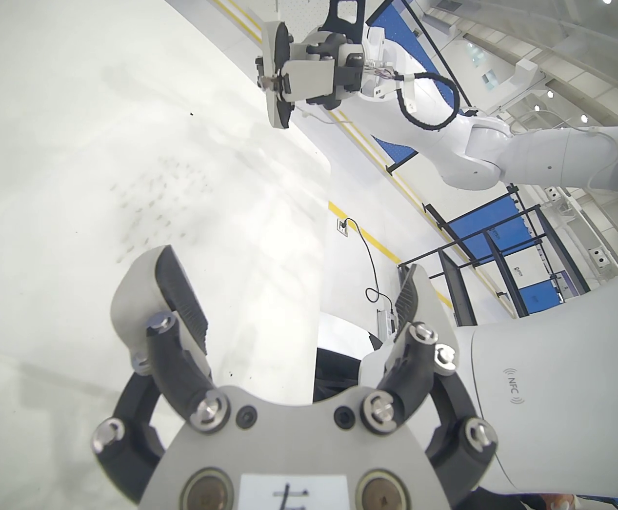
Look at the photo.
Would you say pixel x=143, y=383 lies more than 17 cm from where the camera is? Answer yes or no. No.
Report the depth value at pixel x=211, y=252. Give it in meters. About 0.250 m.
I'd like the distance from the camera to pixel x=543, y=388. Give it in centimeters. About 23.8 cm.
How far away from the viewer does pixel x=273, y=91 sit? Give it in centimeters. About 14.5 cm.
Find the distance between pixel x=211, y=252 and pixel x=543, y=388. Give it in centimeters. About 39.1 cm.
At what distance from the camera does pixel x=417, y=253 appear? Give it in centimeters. About 294.5 cm.
